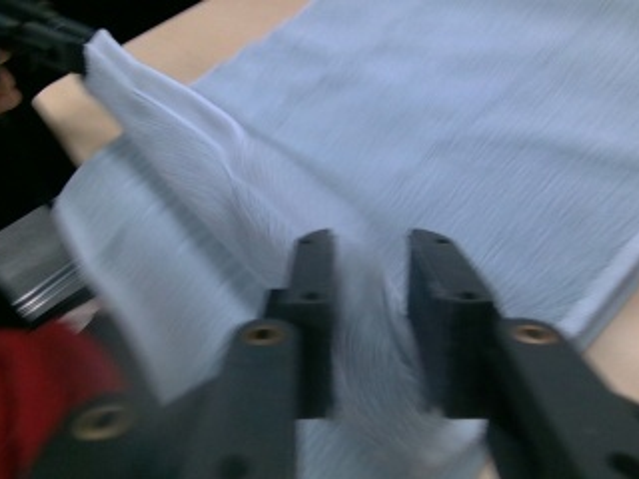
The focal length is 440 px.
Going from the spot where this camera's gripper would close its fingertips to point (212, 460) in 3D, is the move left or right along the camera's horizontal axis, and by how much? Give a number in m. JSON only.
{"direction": "left", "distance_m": 0.024}

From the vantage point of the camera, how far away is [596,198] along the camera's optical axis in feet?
0.637

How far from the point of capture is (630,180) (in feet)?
0.640

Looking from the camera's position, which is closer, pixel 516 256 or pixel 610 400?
pixel 610 400

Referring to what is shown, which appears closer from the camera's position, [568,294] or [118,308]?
[568,294]

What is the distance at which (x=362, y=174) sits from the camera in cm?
24.9

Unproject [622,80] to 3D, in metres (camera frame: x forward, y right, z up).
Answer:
(0.242, 0.174, 0.091)

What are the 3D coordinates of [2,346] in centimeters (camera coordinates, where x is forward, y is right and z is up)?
(31.2, -22.3, -7.6)

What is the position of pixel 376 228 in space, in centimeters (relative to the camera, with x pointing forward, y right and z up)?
(21.9, 2.9, 0.6)

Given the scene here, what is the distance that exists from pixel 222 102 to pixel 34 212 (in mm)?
1649

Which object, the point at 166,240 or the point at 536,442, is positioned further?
the point at 166,240

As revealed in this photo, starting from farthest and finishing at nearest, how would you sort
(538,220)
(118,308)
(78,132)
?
(78,132), (118,308), (538,220)

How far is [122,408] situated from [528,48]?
31.7 cm

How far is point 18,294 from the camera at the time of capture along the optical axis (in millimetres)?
1391

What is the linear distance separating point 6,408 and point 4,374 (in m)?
0.034

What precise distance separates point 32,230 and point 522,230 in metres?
1.794

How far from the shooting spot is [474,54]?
0.297m

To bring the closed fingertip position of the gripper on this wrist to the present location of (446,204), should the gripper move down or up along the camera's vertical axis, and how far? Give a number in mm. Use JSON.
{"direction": "up", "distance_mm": 24}

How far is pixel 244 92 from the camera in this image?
1.147 feet

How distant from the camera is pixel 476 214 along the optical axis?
208mm

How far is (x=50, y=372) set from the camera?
0.289m

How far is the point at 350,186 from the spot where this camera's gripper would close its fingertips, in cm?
13.8

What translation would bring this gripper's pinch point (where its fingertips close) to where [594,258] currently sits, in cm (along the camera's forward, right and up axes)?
(6.4, 10.2, -0.2)

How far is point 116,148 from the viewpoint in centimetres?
30.6

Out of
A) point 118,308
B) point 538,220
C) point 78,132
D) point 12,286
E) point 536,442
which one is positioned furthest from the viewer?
point 12,286

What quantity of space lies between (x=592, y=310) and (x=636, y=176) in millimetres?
78

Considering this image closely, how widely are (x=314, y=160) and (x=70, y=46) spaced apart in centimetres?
17.5
